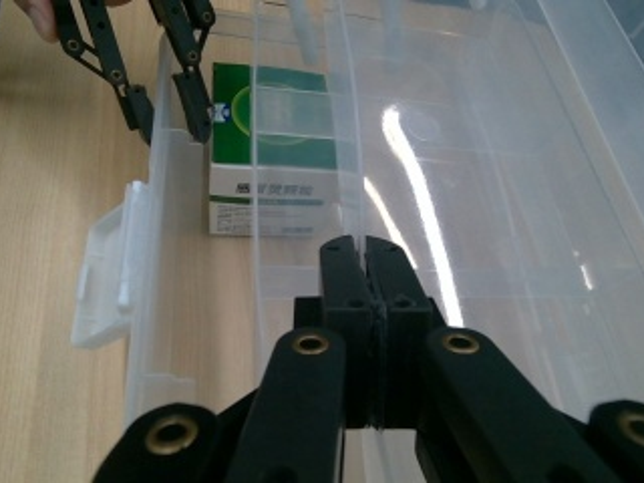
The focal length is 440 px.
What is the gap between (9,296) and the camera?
25.7 centimetres

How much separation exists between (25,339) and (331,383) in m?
0.254

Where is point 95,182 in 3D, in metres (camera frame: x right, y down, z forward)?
(-0.160, -0.042, 0.307)

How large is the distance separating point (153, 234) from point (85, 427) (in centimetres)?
12.0

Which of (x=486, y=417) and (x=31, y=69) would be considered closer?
(x=486, y=417)

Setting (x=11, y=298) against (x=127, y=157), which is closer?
(x=11, y=298)

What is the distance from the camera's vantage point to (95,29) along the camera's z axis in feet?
0.740

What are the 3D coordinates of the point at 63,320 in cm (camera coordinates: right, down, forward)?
(-15.4, 4.7, 25.7)

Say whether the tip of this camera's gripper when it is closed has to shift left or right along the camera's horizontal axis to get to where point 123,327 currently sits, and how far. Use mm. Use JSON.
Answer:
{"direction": "left", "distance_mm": 93}

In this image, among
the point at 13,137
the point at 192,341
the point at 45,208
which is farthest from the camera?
the point at 13,137

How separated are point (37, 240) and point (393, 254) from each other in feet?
0.861

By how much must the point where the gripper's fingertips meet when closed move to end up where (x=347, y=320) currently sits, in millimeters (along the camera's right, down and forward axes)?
(-4, 6, -32)

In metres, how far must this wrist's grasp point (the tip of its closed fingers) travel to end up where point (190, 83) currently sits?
0.183

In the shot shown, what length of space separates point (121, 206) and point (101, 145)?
0.132 meters

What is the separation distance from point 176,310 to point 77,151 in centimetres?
14.4

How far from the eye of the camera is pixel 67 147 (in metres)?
0.315

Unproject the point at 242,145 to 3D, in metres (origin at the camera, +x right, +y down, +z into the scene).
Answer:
(-0.046, -0.055, 0.250)

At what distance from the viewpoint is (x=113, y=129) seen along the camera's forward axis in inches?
13.06

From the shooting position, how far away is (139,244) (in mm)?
191

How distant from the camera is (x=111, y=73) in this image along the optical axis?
235 millimetres

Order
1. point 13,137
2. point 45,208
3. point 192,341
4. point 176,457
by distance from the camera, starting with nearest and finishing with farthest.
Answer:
point 176,457 < point 192,341 < point 45,208 < point 13,137

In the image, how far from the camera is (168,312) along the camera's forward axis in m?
0.274

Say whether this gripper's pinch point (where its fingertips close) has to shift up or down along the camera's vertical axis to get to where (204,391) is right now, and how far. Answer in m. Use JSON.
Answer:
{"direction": "down", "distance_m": 0.080}

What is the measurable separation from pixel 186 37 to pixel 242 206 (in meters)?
0.101

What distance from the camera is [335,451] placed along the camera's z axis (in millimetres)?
52

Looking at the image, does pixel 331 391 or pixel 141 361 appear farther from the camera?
pixel 141 361

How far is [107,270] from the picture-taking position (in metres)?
0.213
